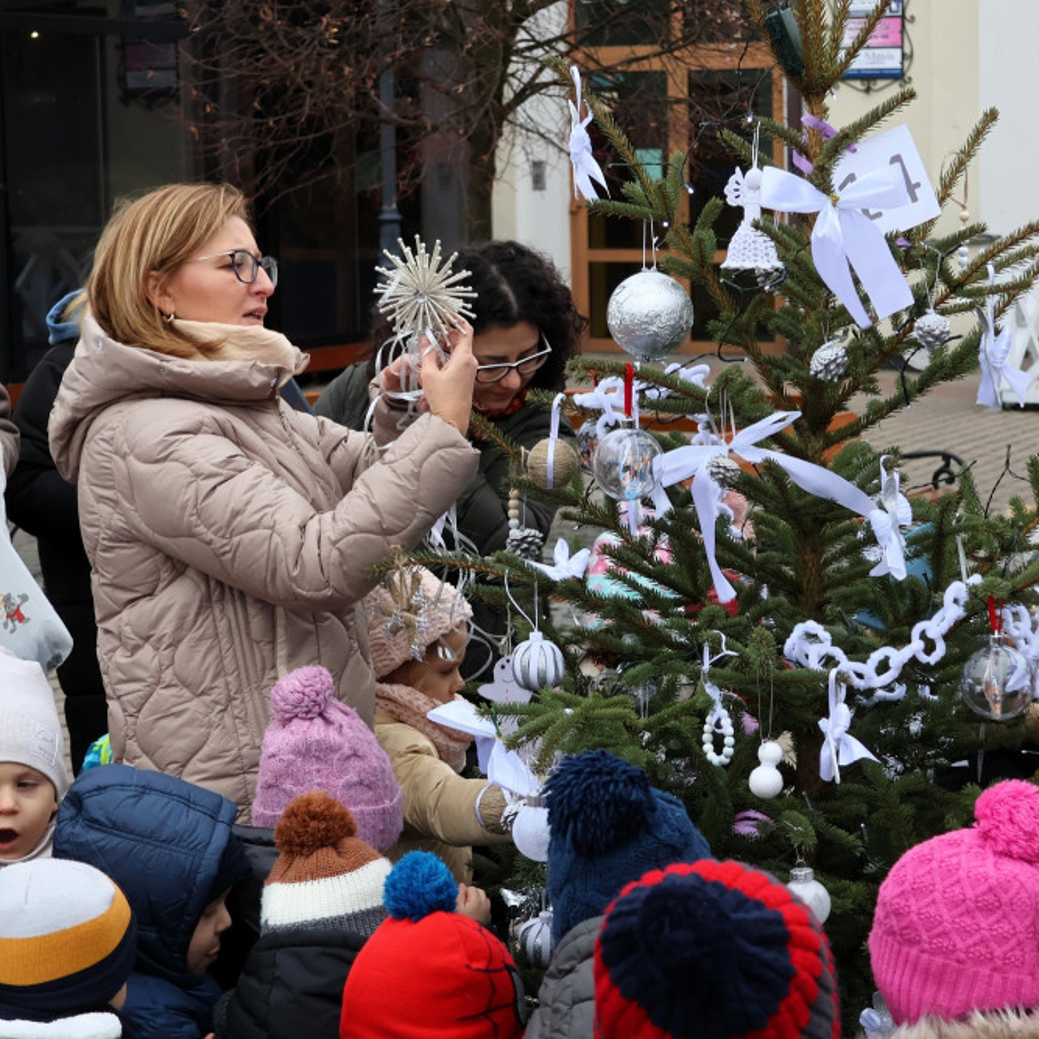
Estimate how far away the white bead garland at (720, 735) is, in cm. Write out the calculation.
Endpoints: (718, 703), (718, 767)
Actual size ≈ 9.3 cm
Size in pixels = 767 − 703 = 64 px
Focal length ≈ 1790 px
Distance = focal length × actual size / size in pixels = 1790 × 9.3 / 64 = 260.1 cm
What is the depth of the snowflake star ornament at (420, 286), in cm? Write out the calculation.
Endpoints: (416, 236), (416, 345)
Actual size ≈ 17.9 cm
Size in pixels = 345 − 236 = 109 px
Distance = focal length × actual size / size in pixels = 1790 × 17.9 / 109 = 294.0 cm
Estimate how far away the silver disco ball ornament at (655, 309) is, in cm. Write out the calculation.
Endpoints: (649, 268), (649, 361)
Actual size ≈ 14.4 cm
Size in pixels = 361 − 268 = 93 px
Distance = focal length × actual size / size in pixels = 1790 × 14.4 / 93 = 277.2 cm
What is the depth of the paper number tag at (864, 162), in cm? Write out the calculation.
Endpoints: (864, 139), (902, 231)
Actual size ≈ 14.7 cm
Size in pixels = √((902 − 864)² + (231 − 139)²) = 100 px
Distance = focal length × actual size / size in pixels = 1790 × 14.7 / 100 = 263.1 cm
